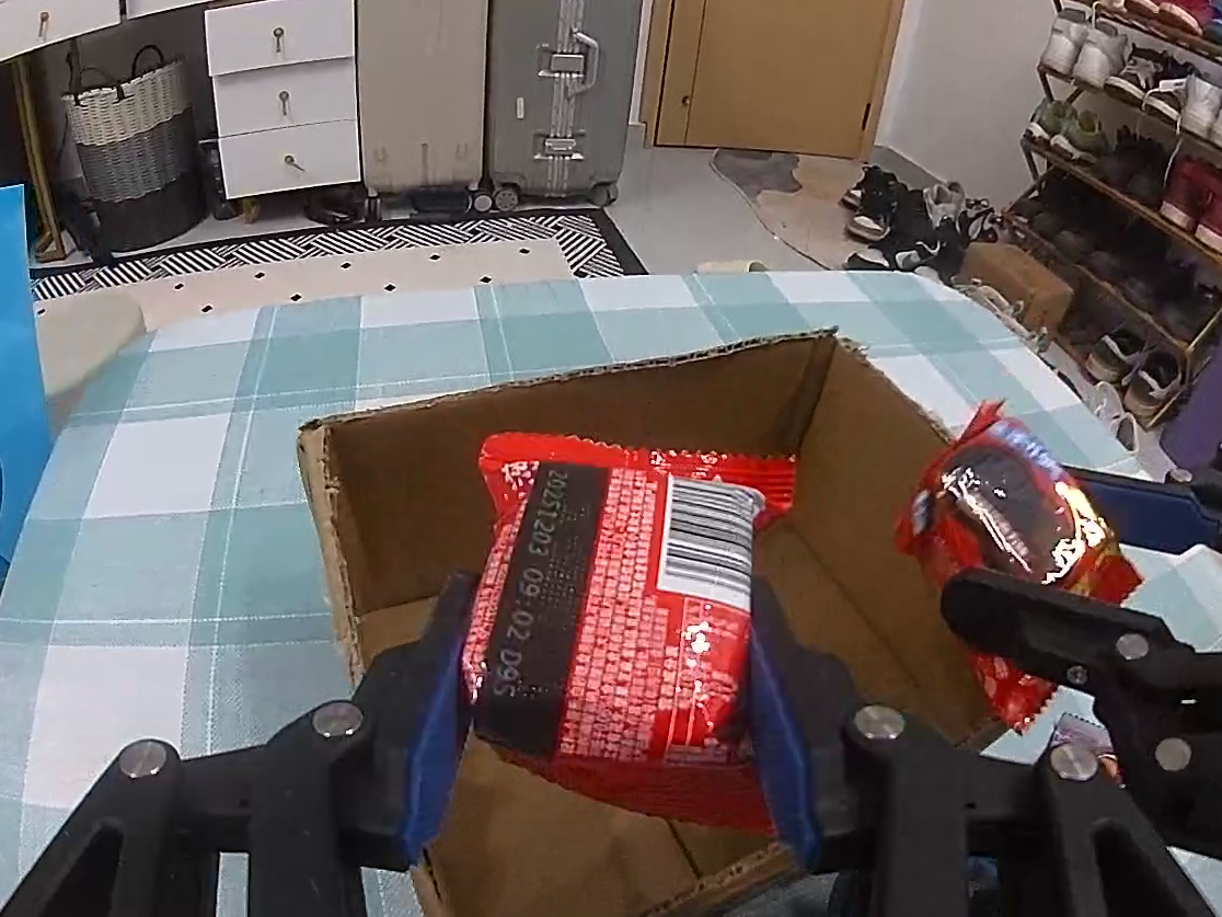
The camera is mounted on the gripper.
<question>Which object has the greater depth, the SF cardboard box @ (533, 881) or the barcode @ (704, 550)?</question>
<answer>the SF cardboard box</answer>
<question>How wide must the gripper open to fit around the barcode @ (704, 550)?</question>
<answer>1.6 cm</answer>
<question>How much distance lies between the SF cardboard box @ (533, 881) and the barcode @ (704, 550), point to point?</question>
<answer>19.0 cm</answer>
